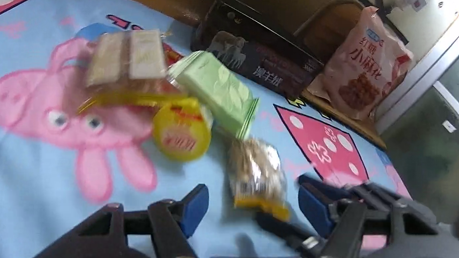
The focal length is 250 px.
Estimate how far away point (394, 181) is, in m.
0.478
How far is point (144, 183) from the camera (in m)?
0.156
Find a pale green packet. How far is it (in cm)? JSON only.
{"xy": [206, 78], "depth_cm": 20.9}
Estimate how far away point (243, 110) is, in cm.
22.9
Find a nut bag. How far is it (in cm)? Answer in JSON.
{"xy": [373, 60], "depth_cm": 47.0}
